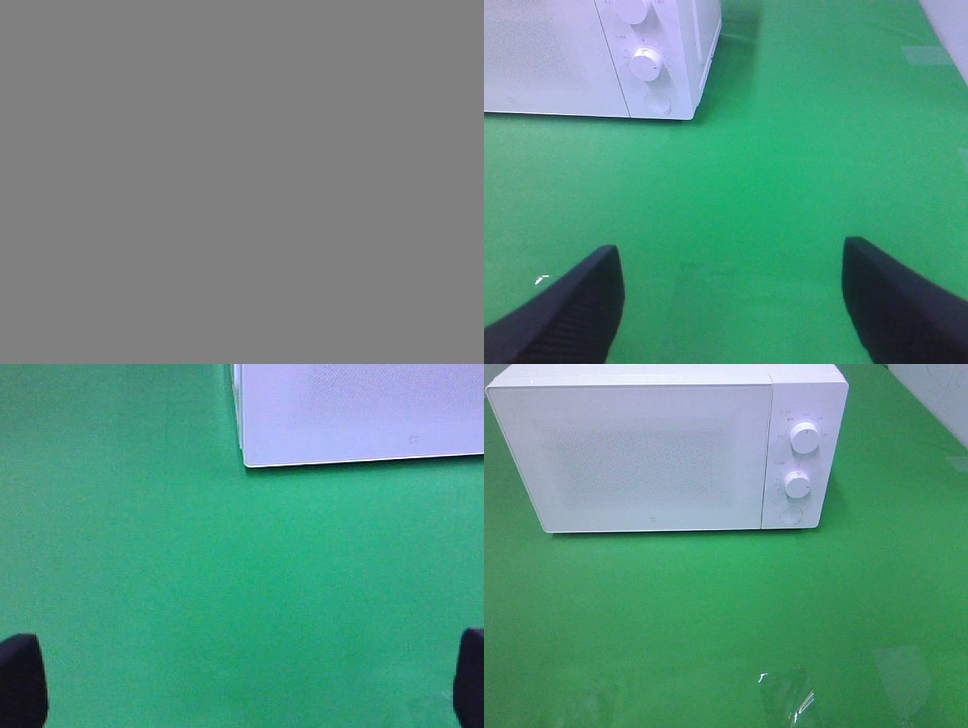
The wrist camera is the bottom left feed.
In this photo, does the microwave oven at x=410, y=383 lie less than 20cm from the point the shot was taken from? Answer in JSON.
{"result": false}
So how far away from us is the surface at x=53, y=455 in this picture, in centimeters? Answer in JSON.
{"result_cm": 57.5}
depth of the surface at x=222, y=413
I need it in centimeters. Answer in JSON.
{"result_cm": 61.9}
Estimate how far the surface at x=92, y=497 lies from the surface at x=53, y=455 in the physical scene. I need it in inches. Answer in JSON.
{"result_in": 3.4}
